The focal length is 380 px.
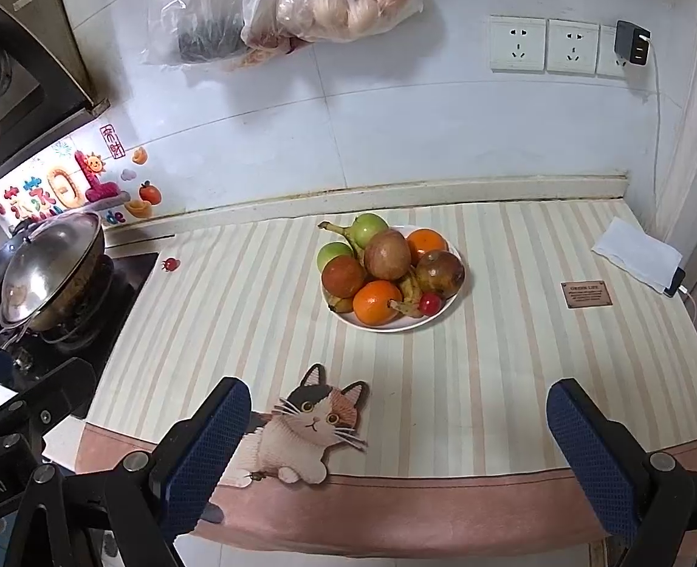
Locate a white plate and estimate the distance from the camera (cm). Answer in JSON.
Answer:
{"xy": [394, 328], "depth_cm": 47.4}

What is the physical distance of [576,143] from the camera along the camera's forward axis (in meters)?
0.535

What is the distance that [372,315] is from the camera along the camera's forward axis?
47.6cm

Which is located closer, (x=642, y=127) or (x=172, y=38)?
(x=172, y=38)

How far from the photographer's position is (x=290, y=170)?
0.670m

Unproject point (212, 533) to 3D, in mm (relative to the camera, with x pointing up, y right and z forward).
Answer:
(-340, -199, 410)

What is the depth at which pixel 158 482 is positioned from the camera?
0.227 feet

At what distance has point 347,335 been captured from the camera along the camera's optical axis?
1.709 feet

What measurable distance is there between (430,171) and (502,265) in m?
0.217

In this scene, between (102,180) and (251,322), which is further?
(102,180)

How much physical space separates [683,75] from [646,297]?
0.373 meters

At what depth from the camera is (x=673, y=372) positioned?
1.147ft

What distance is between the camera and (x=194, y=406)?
19.54 inches

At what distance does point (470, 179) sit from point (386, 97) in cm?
21.4

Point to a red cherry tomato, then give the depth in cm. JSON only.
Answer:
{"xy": [430, 304], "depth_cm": 46.8}

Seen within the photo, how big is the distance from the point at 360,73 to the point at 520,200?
36.8 centimetres

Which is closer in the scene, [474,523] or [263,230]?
[474,523]

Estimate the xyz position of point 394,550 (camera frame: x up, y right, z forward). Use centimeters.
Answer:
(-28.8, 4.0, 32.9)

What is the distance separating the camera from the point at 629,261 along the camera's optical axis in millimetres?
467
